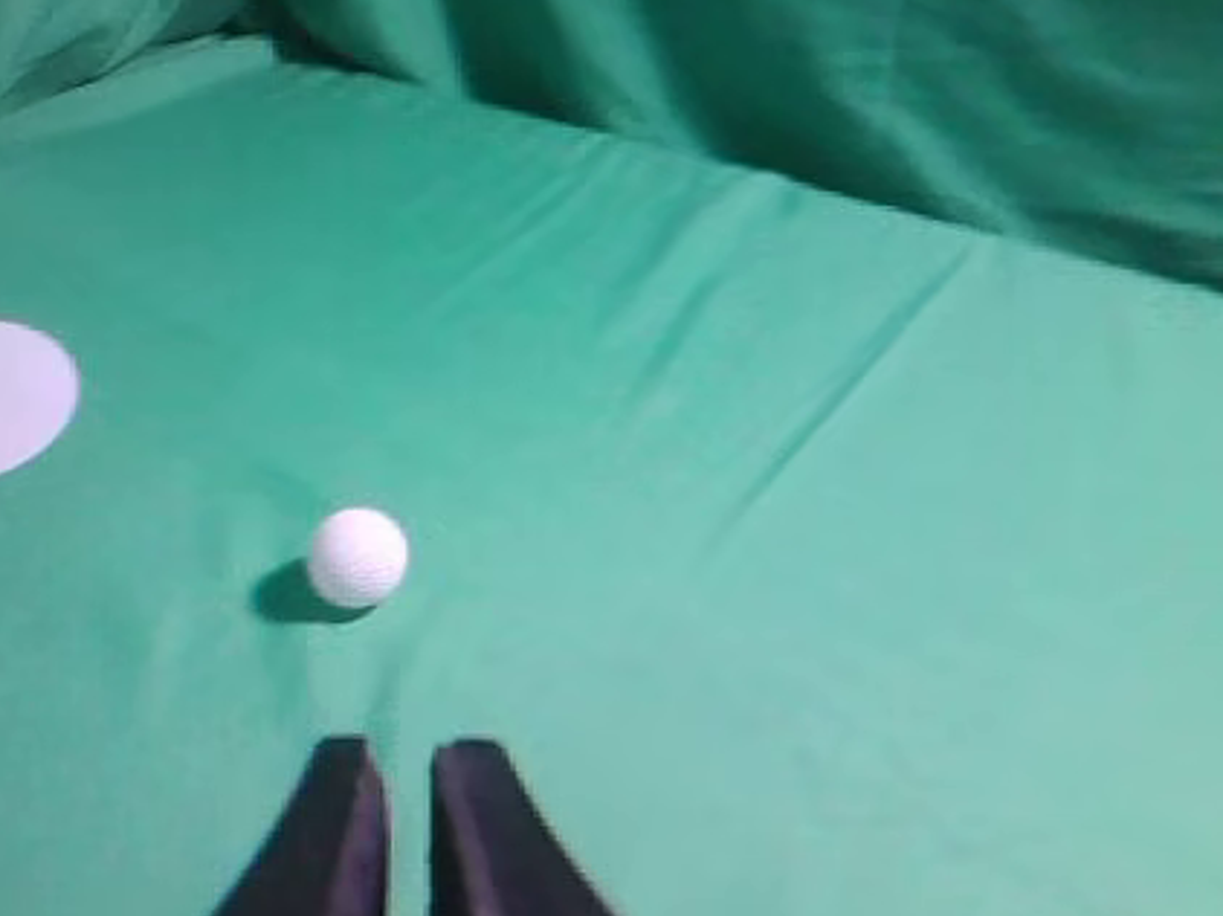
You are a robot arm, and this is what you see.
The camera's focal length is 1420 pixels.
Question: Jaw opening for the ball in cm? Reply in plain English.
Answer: Around 4.0 cm, I'd say.

